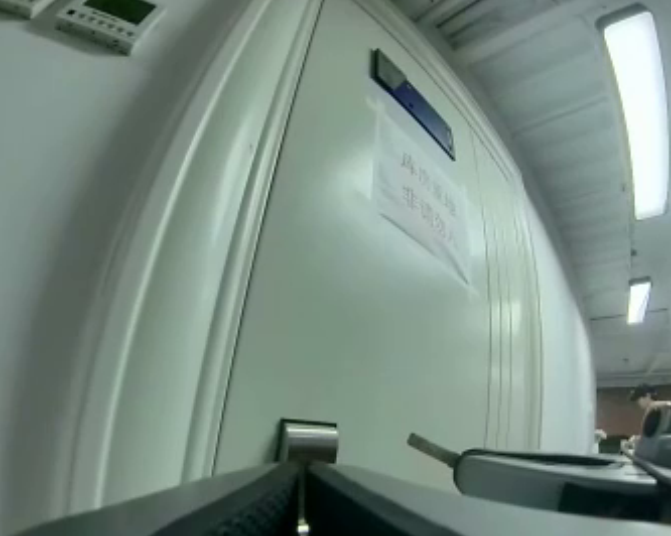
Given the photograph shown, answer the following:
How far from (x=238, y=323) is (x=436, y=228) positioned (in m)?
0.414

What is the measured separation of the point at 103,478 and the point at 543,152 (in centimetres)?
214.5

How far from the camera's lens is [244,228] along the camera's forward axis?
0.891 ft

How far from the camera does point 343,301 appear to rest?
34.3 centimetres

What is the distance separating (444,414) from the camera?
0.444 metres

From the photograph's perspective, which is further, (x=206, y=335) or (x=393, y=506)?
(x=206, y=335)

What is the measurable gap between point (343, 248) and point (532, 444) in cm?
86.6

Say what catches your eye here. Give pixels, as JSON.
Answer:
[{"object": "key", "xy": [432, 452]}]

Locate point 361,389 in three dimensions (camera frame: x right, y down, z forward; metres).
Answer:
(0.032, 0.138, 0.330)

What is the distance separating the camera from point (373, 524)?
0.063 metres

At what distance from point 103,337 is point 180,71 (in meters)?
0.268

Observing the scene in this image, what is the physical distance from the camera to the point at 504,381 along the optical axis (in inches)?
25.81

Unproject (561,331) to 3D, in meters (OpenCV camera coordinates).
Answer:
(1.141, 0.278, 1.358)

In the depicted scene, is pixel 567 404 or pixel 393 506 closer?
pixel 393 506

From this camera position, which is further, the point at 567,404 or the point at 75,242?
the point at 567,404

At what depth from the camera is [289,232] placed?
0.313 meters

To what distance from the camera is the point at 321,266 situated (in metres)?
0.332

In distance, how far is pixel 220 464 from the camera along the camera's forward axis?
20.1 centimetres
